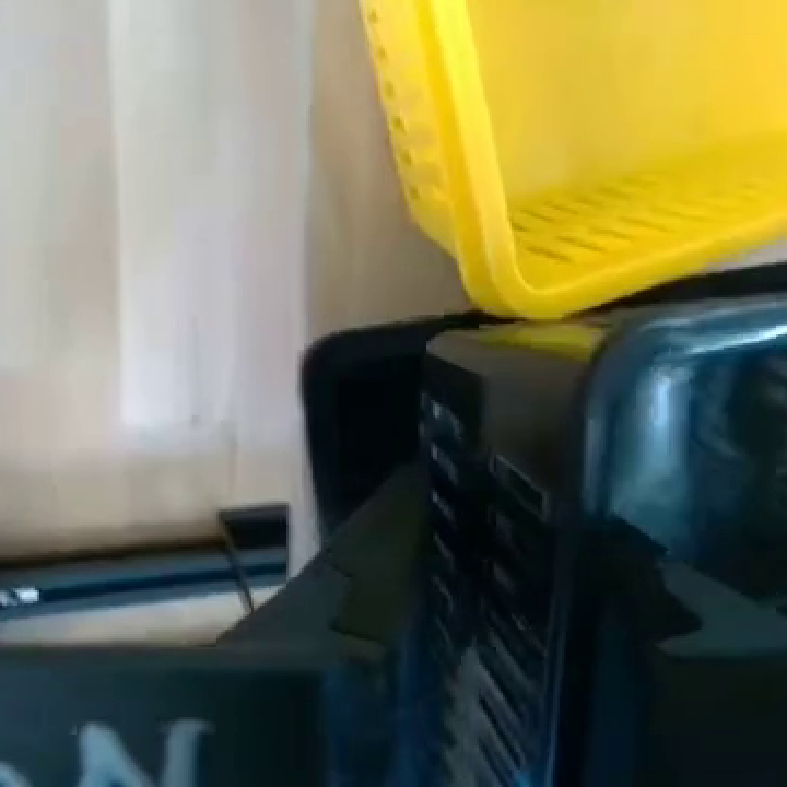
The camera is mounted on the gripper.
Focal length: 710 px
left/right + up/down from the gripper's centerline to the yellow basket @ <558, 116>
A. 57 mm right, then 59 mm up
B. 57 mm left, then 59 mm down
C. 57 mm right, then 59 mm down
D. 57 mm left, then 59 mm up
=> A
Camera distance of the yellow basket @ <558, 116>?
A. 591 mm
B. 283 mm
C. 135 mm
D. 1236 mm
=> B
